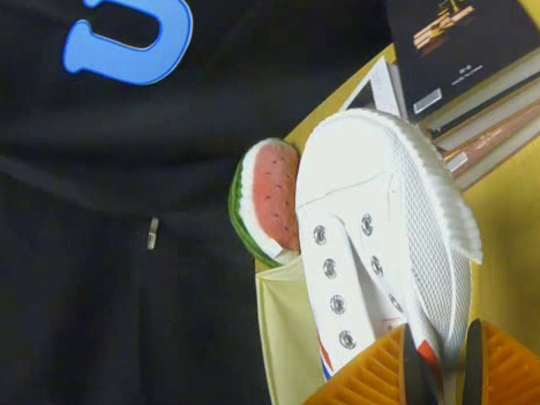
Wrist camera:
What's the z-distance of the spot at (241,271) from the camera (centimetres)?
128 centimetres
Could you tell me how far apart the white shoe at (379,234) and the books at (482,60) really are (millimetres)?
262 millimetres
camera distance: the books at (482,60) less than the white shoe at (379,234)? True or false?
False
